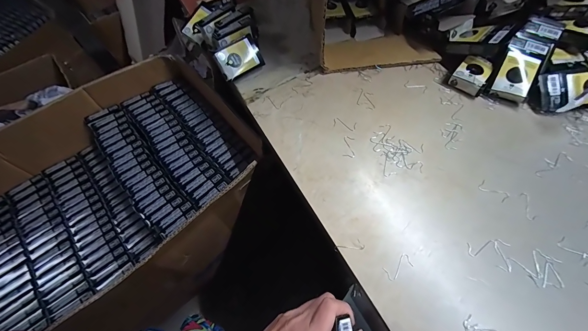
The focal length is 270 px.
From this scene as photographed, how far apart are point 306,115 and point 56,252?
0.542 meters

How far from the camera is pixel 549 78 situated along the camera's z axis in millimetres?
402

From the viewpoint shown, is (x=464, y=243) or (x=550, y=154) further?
(x=550, y=154)

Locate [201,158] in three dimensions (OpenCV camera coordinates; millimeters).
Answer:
(-182, -14, 529)

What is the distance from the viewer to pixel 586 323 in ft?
0.932

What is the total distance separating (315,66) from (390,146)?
19.9 centimetres

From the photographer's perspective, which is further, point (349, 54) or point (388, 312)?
point (349, 54)

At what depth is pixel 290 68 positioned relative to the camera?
0.478 m

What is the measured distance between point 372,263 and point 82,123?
0.652 metres

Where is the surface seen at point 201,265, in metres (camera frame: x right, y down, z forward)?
(-0.201, 0.217, 0.589)

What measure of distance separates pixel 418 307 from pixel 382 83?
333mm

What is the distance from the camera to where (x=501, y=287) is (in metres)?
0.301

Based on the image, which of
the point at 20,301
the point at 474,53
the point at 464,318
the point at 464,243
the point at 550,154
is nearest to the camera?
the point at 464,318

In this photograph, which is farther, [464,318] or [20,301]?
[20,301]

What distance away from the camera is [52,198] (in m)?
0.562

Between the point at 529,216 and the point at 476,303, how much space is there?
137mm

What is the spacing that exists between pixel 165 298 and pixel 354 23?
2.202 feet

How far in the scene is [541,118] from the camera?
408mm

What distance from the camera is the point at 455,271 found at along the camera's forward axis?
1.023 feet

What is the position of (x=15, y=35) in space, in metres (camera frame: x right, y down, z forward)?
(-1.115, -0.519, 1.080)

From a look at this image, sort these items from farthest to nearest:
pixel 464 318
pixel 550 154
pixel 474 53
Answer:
pixel 474 53
pixel 550 154
pixel 464 318

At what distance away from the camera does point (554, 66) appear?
428 millimetres

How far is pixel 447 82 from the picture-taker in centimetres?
44.6
